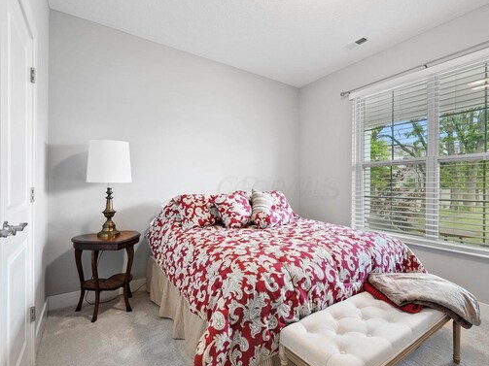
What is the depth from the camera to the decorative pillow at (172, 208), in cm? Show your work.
Edges: (177, 195), (177, 221)
True size across the view ≈ 24.7 cm
Apparent size = 221 - 195 = 26 px
Focal length ≈ 270 px
Depth = focal length * true size / apparent size = 270 * 24.7 / 26 = 256.5 cm
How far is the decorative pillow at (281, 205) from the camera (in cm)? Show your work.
Edges: (274, 190), (290, 222)
True size across the view ≈ 38.4 cm
Apparent size = sqrt((290 - 274)^2 + (222 - 190)^2) = 36 px
Depth = focal length * true size / apparent size = 270 * 38.4 / 36 = 288.0 cm
